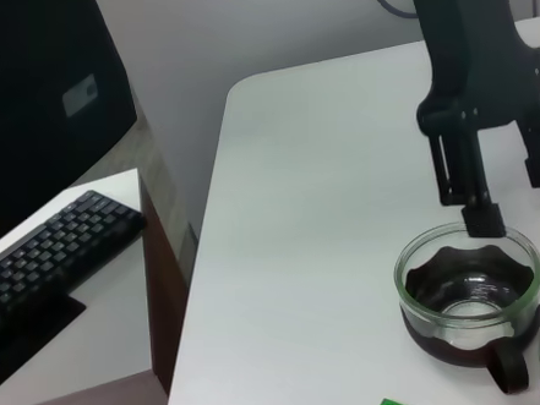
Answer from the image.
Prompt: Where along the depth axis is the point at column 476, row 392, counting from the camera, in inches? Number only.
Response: 15.3

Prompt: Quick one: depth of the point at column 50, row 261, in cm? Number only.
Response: 85.4

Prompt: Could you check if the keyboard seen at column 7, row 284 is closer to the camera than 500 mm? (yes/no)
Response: No.

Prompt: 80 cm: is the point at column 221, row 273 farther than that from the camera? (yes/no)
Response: No.

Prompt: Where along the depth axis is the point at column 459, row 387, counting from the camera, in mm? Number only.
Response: 395

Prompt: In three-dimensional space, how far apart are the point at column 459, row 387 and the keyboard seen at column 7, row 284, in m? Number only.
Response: 0.592

